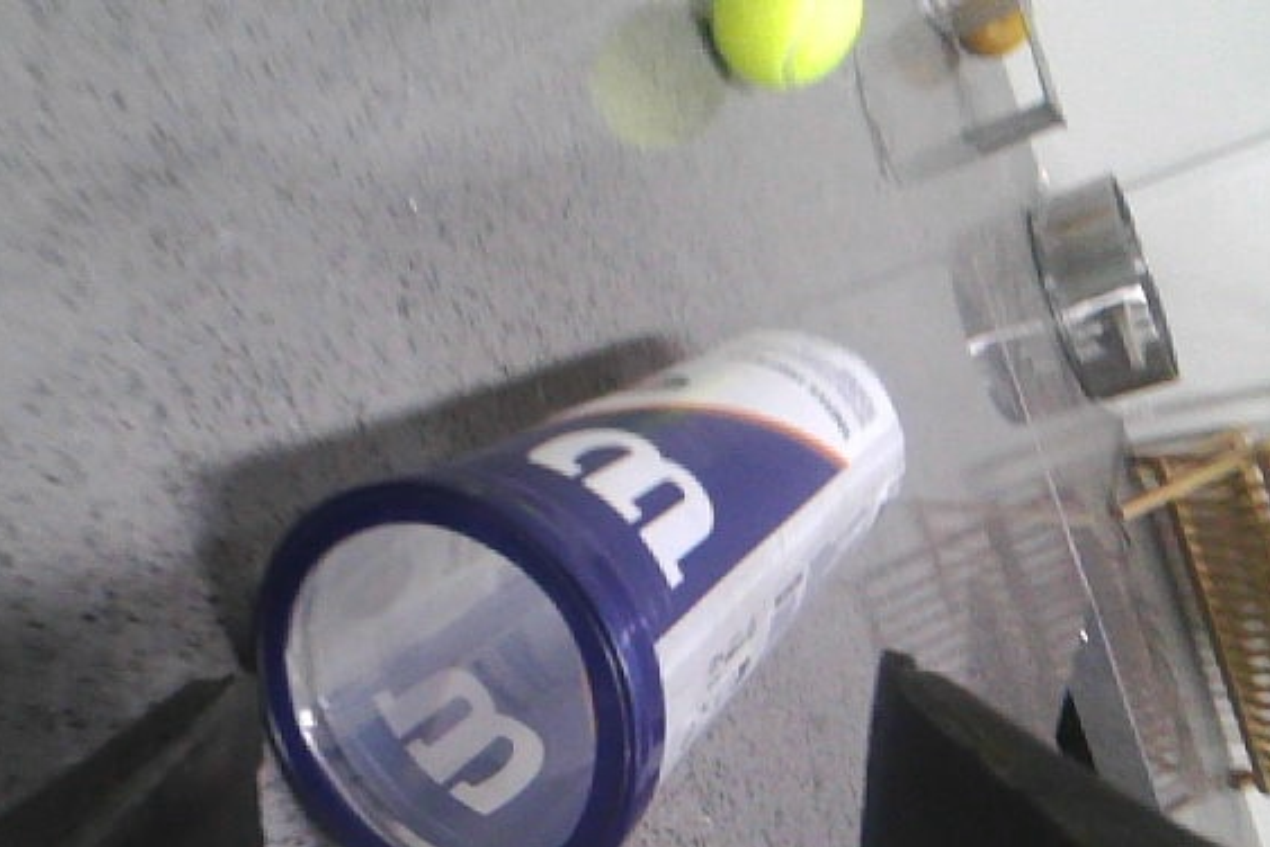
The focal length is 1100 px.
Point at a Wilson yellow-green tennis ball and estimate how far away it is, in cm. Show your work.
Location: (775, 43)
Endpoints: (714, 43), (852, 43)
Span in pixels = 852 - 714 = 138 px
Physical span ~ 6.0 cm
Depth = focal length * physical span / span in pixels = 1100 * 6.0 / 138 = 47.8 cm
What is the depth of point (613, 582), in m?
0.18
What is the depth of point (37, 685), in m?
0.17
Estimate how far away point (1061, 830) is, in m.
0.08
